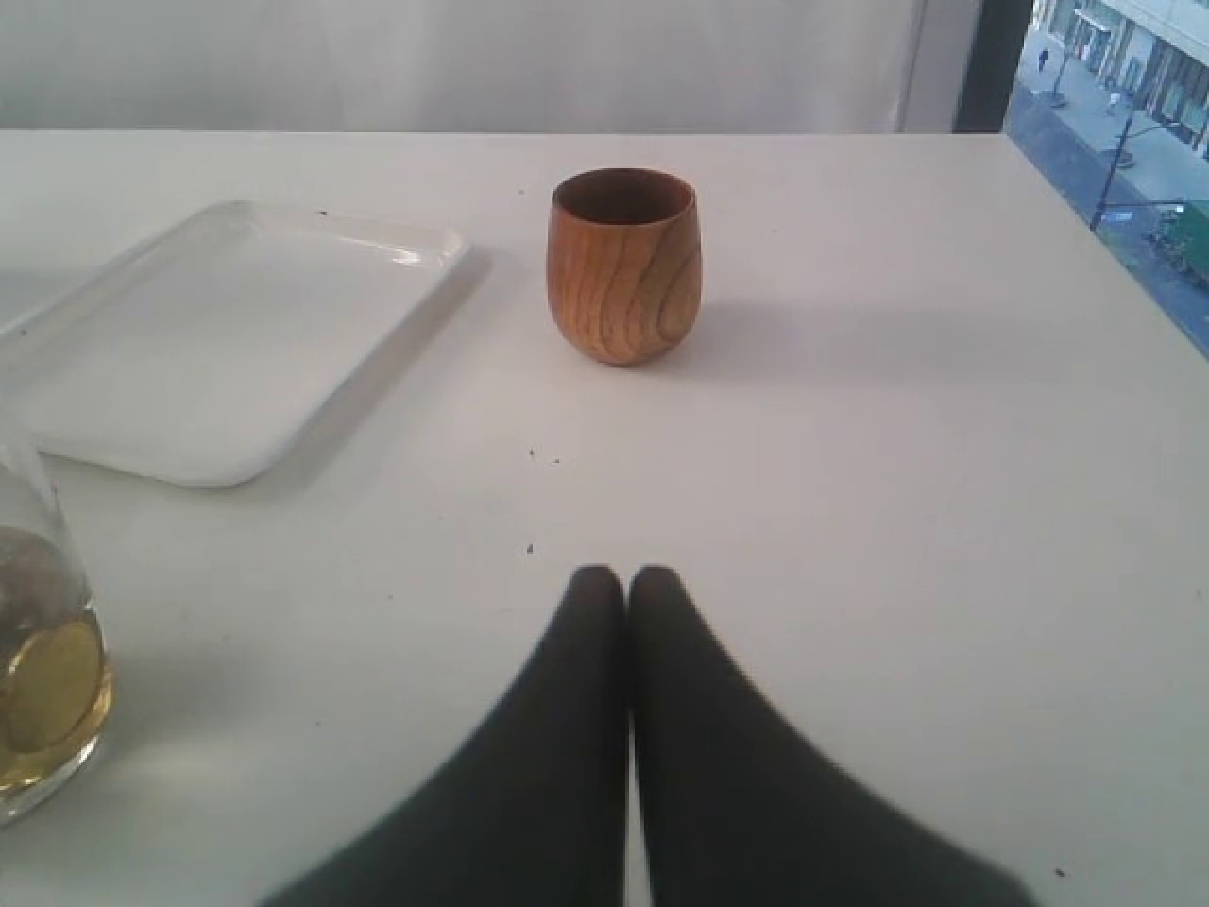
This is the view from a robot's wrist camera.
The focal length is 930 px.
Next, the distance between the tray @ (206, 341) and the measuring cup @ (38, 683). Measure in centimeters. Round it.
25 centimeters
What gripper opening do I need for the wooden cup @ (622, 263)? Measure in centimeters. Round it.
7 centimeters
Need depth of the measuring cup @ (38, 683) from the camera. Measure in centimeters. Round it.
25 centimeters
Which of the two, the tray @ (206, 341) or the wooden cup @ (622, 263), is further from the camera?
The tray
